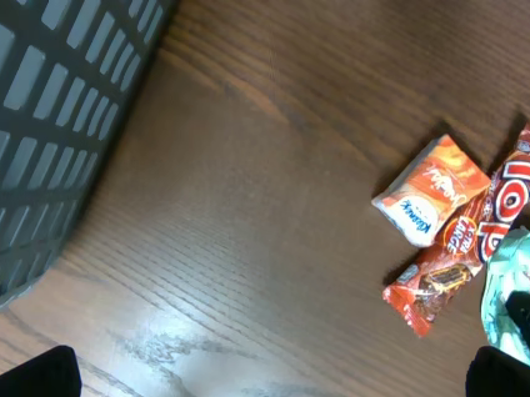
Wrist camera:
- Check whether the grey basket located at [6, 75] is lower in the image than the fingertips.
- No.
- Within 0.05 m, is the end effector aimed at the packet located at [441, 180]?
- No.
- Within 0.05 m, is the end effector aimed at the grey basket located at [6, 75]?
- No.
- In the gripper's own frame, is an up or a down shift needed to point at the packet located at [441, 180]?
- Down.
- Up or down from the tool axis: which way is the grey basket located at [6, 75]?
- Up.
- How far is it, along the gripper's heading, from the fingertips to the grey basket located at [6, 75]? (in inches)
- 3.5 in.
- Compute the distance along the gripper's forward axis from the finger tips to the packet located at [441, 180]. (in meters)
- 0.212 m.
